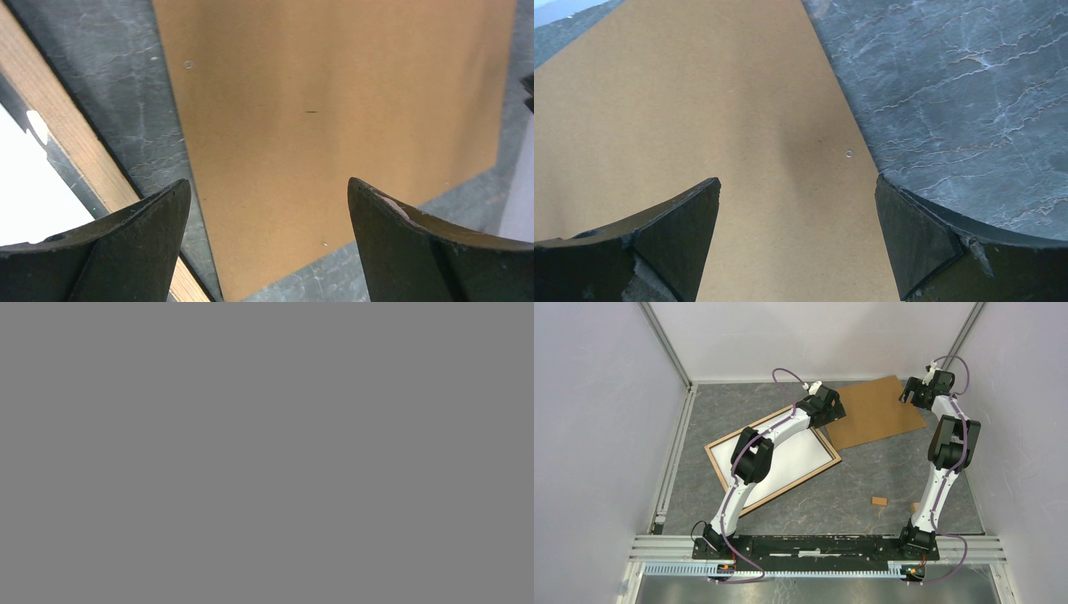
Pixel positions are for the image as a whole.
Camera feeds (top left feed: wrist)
- Find the left/right offset of the board at <327, 125> relative to the tips of the gripper. Answer in inches. Number only. Positive means right.
= 2.0
- Moving forward 8 inches along where it's aimed, does the hand stay short of the board at <327, 125>? Reply YES or NO.
= NO
